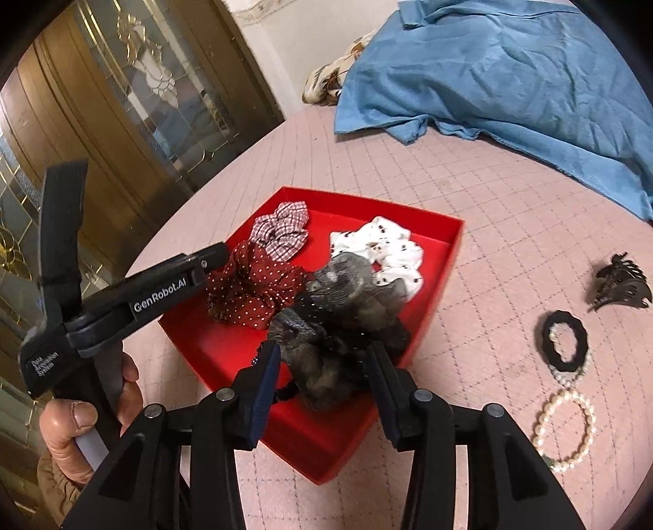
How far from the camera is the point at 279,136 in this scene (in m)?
0.578

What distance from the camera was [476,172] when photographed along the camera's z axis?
28.3cm

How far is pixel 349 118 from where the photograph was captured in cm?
44.3

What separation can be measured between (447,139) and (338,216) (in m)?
0.276

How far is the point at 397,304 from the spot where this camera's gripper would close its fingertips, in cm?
5.0

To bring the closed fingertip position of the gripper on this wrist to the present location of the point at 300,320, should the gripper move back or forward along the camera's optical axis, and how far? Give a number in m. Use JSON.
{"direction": "forward", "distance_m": 0.043}

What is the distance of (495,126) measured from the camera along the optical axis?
0.303 meters

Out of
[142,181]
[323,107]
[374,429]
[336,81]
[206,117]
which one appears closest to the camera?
[374,429]

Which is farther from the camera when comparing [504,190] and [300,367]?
[504,190]

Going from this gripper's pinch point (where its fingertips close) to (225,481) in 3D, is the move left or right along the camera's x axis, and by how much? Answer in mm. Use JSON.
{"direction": "left", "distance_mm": 24}

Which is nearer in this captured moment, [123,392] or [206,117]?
[123,392]

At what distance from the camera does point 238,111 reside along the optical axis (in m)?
0.847

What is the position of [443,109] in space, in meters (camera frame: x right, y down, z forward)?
(0.230, -0.328, 0.353)

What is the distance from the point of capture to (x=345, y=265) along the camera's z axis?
0.560 feet

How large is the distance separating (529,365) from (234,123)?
1.165m

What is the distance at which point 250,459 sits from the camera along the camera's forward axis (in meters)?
0.160

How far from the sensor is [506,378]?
0.463 feet

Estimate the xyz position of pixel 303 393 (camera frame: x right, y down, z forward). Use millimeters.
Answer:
(-13, 77, 160)

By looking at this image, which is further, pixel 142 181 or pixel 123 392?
pixel 142 181

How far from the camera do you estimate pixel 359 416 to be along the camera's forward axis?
0.526ft

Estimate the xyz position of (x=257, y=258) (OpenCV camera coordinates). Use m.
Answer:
(-0.065, -0.023, 0.248)

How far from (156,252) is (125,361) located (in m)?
0.425

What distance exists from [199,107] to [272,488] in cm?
111.9

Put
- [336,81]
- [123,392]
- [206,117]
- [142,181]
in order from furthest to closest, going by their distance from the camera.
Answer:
1. [206,117]
2. [142,181]
3. [336,81]
4. [123,392]

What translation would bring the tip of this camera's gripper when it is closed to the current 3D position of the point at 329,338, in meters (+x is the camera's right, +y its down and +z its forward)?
(0.004, 0.002, 0.035)

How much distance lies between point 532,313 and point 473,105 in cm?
37.7

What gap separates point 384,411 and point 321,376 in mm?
82
